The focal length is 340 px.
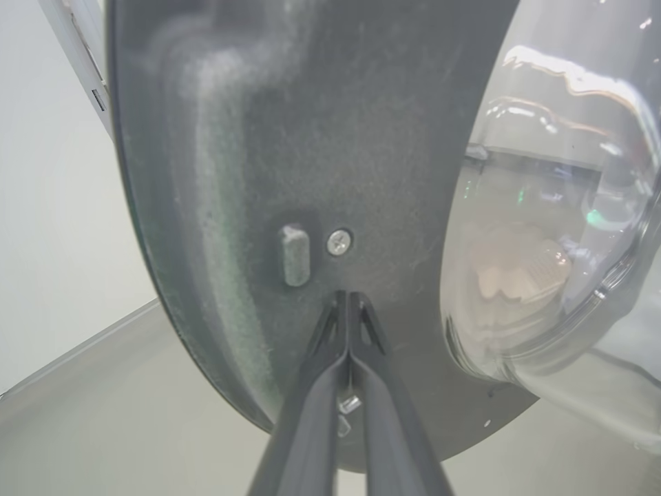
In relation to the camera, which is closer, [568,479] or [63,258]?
[568,479]

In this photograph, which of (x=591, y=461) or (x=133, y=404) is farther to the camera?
(x=133, y=404)

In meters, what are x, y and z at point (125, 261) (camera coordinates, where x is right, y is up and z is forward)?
(-0.499, -0.032, 0.832)

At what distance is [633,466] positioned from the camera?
0.38 metres

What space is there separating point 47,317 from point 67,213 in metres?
0.24

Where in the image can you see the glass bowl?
(592, 241)

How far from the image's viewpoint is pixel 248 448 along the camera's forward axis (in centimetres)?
49.7

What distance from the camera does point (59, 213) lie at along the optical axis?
0.68 m

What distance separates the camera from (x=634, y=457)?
15.46 inches

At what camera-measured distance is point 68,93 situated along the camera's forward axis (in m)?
0.60

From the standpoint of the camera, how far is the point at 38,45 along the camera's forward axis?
0.56 metres

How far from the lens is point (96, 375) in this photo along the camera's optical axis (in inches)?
26.73

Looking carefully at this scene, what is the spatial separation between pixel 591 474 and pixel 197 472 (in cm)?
52.7

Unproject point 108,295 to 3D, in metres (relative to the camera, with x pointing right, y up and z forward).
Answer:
(-0.551, -0.119, 0.843)

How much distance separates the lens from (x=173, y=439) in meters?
0.52

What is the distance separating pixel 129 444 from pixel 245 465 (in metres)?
0.20

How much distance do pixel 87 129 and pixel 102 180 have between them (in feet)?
0.31
